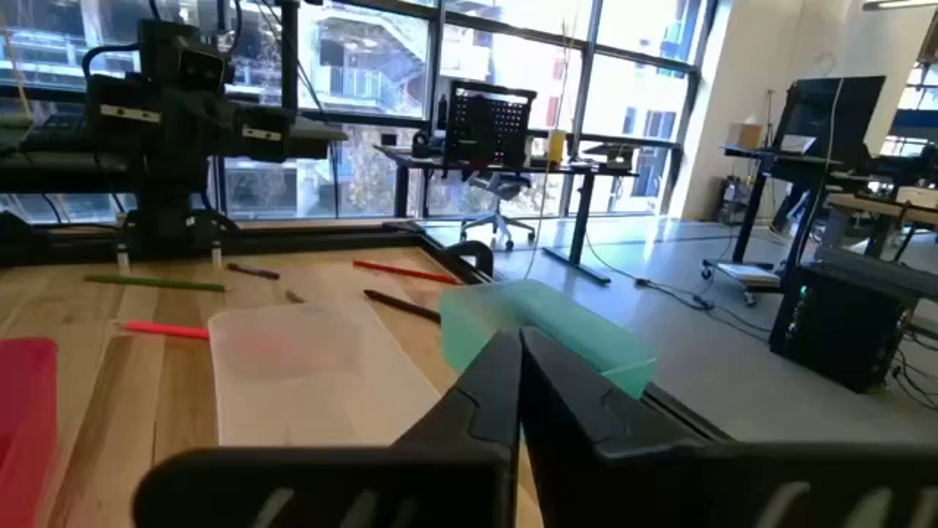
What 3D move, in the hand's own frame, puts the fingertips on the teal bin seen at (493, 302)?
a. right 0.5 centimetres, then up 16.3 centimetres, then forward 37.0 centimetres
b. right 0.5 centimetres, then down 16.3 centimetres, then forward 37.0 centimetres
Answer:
b
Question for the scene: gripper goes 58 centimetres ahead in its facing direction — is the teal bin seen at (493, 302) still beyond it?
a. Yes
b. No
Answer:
b
